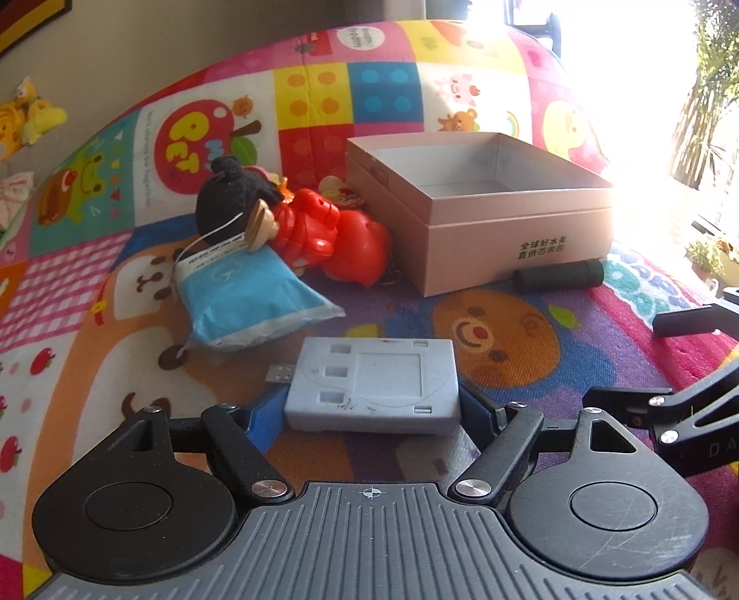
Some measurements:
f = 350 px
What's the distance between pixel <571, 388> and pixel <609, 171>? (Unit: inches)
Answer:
Close to 22.9 inches.
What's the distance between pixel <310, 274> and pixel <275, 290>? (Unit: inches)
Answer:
Close to 3.3 inches.
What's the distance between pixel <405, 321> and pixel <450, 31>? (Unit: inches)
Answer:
Close to 20.1 inches.
